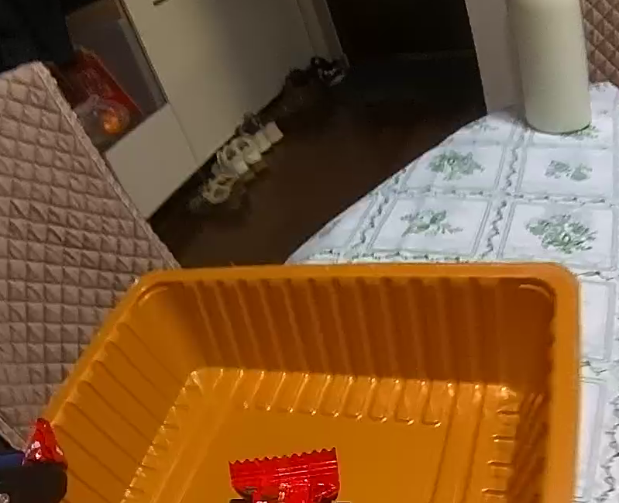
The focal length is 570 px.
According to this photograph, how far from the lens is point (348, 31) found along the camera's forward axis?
314.0 cm

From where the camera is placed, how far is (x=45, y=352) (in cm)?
78.4

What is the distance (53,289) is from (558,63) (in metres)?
0.71

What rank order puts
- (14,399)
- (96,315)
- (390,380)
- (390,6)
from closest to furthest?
(390,380), (14,399), (96,315), (390,6)

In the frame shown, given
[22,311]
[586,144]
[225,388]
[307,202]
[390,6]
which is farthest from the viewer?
[390,6]

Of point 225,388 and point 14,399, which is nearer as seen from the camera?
point 225,388

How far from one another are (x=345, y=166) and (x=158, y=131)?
0.73 metres

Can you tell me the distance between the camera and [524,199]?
1.446 ft

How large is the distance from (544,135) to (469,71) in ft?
7.72

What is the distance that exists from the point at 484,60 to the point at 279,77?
62.92 inches

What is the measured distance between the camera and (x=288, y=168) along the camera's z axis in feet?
7.75

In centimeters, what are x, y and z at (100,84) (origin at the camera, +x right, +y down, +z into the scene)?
(-77.9, -66.7, 206.4)

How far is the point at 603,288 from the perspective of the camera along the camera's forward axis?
0.34 metres

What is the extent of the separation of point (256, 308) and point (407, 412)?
0.356 feet

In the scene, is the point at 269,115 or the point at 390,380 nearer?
the point at 390,380

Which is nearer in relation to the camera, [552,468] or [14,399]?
[552,468]

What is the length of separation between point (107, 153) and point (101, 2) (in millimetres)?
605

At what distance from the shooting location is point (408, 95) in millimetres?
2634

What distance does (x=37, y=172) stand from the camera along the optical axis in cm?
77.4

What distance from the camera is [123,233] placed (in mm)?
879

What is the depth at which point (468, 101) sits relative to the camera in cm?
240.9

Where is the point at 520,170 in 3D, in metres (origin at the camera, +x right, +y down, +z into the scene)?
(0.179, -0.075, 0.472)

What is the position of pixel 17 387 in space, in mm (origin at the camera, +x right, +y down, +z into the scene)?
(-406, 173, 715)
